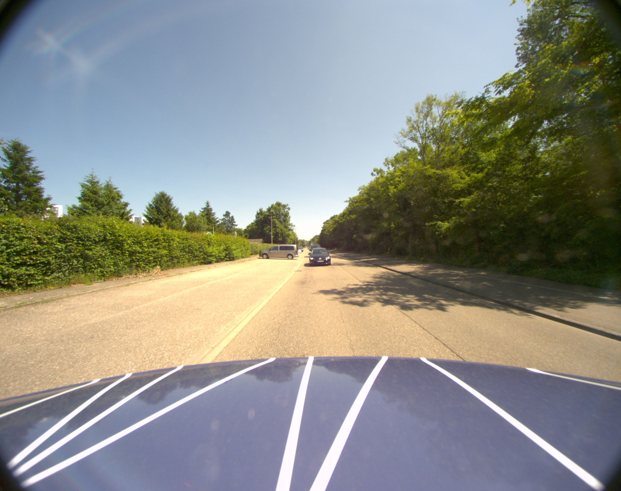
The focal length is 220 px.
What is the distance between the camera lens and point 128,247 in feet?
32.5

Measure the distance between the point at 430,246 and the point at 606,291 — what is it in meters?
15.3

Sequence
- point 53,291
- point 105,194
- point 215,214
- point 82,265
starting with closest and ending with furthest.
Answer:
point 53,291 < point 82,265 < point 105,194 < point 215,214

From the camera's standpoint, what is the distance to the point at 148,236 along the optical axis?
11.3 metres

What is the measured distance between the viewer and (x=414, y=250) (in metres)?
23.4

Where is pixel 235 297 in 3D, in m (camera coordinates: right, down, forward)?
(-2.55, 1.65, 7.30)

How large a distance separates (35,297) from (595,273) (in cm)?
1851

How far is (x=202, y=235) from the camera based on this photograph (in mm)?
16587

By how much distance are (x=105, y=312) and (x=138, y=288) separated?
3.19m

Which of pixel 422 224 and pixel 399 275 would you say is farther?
pixel 422 224

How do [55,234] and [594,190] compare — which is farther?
[594,190]

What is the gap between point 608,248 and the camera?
856cm

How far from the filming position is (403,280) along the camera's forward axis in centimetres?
1035

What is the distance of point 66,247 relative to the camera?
24.7 ft

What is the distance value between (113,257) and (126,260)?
1.88ft

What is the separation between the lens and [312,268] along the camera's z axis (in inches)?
682

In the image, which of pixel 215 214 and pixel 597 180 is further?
pixel 215 214

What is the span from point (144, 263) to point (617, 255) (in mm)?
19628

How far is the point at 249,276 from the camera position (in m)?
12.1

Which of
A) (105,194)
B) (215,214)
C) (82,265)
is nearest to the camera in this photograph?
(82,265)

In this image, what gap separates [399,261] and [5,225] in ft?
71.8

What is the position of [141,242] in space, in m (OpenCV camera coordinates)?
(-8.39, -0.25, 10.73)

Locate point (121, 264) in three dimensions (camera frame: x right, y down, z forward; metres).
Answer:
(-8.37, 0.71, 9.62)
